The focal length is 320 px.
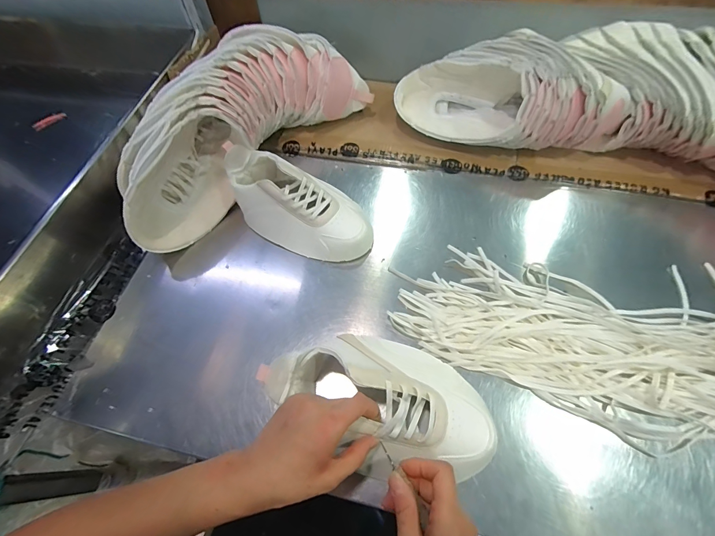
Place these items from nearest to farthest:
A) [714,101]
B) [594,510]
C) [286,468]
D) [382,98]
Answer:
[286,468] → [594,510] → [714,101] → [382,98]

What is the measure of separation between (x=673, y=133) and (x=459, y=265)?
393 mm

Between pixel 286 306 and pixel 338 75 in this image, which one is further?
pixel 338 75

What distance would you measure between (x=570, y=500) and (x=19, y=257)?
680 mm

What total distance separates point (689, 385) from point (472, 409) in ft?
0.815

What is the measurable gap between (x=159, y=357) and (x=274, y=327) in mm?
158

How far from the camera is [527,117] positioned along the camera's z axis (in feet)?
1.664

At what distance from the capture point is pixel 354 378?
335mm

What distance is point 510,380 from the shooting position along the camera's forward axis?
0.387 meters

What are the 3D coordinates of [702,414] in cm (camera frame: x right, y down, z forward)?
(38.5, 16.3, 36.1)

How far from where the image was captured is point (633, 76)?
482 mm

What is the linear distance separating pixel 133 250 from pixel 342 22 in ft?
1.837

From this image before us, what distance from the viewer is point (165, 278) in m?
0.484

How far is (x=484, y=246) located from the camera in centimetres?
48.2

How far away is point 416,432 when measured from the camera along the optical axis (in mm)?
337

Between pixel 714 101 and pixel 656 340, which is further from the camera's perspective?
pixel 714 101

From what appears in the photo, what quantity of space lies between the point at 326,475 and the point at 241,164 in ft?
1.443

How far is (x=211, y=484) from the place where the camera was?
0.269m

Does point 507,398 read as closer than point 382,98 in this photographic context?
Yes

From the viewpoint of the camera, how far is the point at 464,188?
547 mm

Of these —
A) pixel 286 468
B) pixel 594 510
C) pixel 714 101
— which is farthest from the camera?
pixel 714 101

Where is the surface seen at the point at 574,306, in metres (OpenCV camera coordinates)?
(0.281, 0.050, 0.420)

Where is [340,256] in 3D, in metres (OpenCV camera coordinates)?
(-0.025, -0.017, 0.476)
